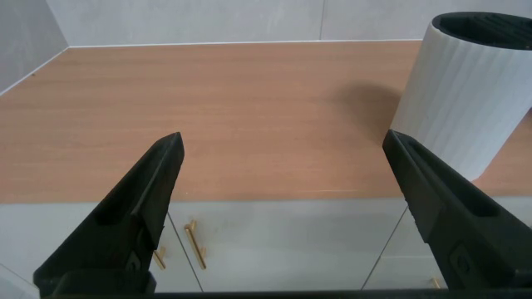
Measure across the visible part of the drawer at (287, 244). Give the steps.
Real size ≈ 39.4 cm
Edge pixels: (184, 247), (385, 243)
Apparent size = √((385 − 184)² + (247 − 243)²) = 201 px
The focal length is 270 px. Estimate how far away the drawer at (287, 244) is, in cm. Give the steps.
Distance = focal length × real size / apparent size = 270 × 39.4 / 201 = 52.9 cm
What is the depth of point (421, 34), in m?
0.850
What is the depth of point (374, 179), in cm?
40.9
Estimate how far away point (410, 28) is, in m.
0.834
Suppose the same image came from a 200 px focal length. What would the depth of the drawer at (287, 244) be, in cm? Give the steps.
Distance = focal length × real size / apparent size = 200 × 39.4 / 201 = 39.2 cm
